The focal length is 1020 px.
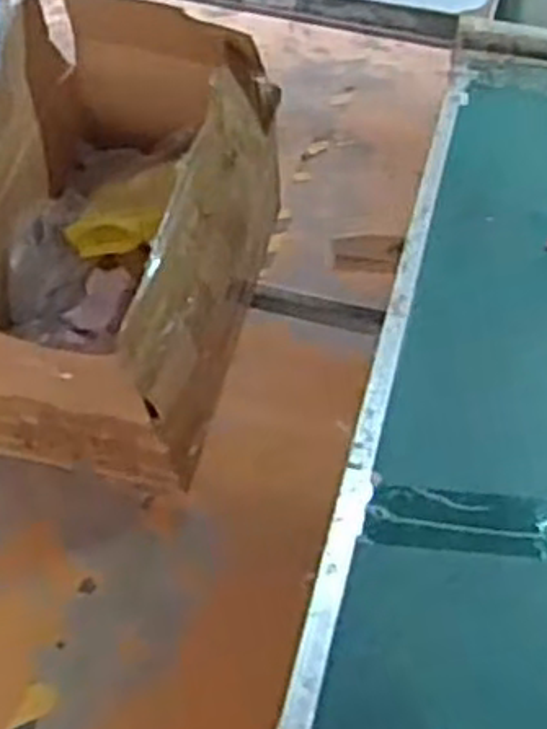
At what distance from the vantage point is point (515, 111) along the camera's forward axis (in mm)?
1261

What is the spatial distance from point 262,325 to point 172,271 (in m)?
0.508

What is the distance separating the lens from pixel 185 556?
1.681 m

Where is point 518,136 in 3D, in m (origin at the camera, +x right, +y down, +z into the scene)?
(0.303, -0.283, 1.225)

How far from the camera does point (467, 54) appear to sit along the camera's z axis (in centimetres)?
140.4

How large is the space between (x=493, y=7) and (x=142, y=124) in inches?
25.78

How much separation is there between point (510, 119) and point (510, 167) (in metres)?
0.098

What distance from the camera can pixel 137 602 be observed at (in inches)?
63.60

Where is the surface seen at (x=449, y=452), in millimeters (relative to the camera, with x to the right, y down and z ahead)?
(150, 73, 856)

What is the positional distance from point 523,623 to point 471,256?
1.417ft

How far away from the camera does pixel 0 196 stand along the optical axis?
170.3 cm

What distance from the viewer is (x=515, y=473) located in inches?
33.07

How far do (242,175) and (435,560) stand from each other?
954 mm

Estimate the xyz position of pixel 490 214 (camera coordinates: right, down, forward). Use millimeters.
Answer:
(243, -168, 1112)

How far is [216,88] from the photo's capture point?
1.556m

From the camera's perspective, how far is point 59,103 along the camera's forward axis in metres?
1.813

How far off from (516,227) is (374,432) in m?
0.361

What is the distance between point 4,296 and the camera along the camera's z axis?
5.721 ft
